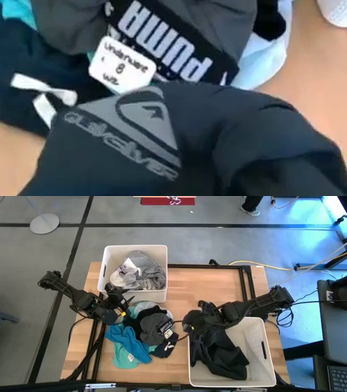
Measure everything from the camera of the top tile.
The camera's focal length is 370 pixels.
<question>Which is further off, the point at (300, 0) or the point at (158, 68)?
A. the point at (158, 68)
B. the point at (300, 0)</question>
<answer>B</answer>
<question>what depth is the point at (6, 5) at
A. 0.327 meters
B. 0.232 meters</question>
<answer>A</answer>
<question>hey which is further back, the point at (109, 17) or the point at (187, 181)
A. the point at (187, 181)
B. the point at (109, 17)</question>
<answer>B</answer>
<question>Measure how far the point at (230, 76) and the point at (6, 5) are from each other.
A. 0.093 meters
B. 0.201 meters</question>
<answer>B</answer>
